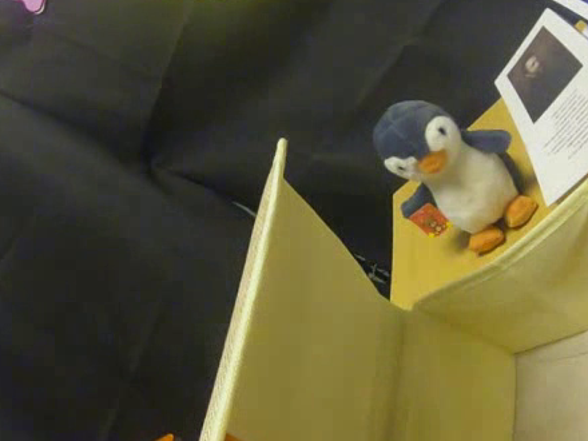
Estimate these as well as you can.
[INFO] point (174, 209)/point (516, 181) farther from lens: point (174, 209)
[INFO] how much farther point (436, 233) is than point (519, 223): 8cm
[INFO] point (370, 249) depth from viewpoint: 112cm
[INFO] far object point (243, 199) vs point (293, 130): point (243, 199)
[INFO] point-to-point distance point (370, 249)–point (174, 209): 51cm
